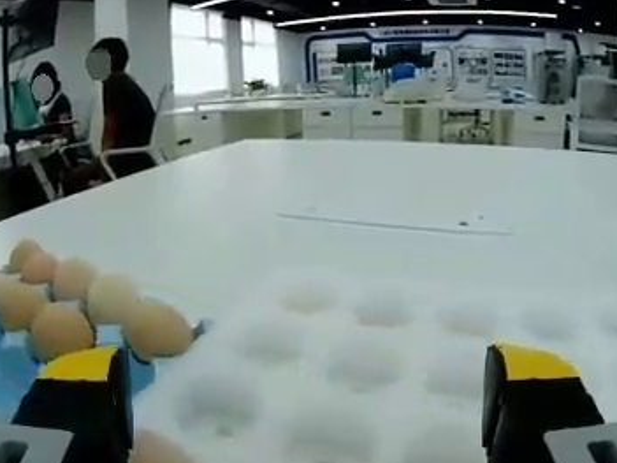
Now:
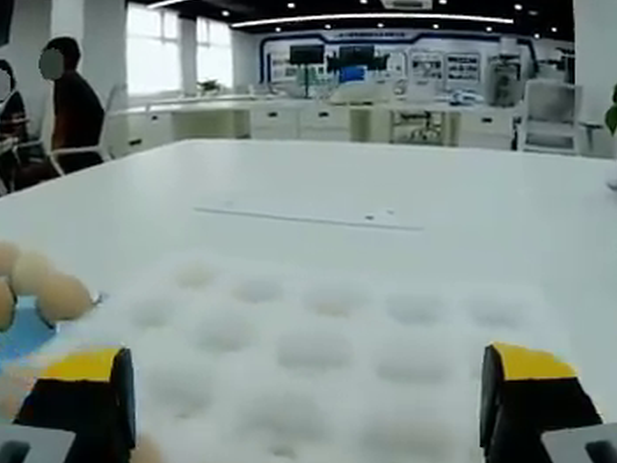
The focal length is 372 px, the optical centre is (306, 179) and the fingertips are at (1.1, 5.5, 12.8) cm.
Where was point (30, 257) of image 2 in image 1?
[109, 279]
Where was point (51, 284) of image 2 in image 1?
[139, 311]
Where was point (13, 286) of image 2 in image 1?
[89, 312]
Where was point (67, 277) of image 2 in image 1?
[157, 302]
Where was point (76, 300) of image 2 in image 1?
[171, 330]
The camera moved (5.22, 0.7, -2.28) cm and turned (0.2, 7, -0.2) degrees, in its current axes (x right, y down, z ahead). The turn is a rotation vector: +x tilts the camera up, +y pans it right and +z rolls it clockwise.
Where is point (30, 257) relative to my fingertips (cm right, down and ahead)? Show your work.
Same point in image 1: (109, 279)
Lens distortion: too large to triangulate
Depth ≈ 22.0 cm
Right of the camera ≈ -20.9 cm
Down from the camera ≈ 5.9 cm
Offset = (right, down, depth) - fingertips = (-20.9, 5.9, 22.0) - (1.1, 5.5, 12.8) = (-22.0, 0.4, 9.2) cm
Is that point where the fingertips would close? no
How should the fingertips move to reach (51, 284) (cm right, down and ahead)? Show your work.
Same point in image 1: (139, 311)
Lens distortion: too large to triangulate
Depth ≈ 19.7 cm
Right of the camera ≈ -16.9 cm
Down from the camera ≈ 6.9 cm
Offset = (right, down, depth) - fingertips = (-16.9, 6.9, 19.7) - (1.1, 5.5, 12.8) = (-18.0, 1.4, 6.9) cm
Is that point where the fingertips would close? no
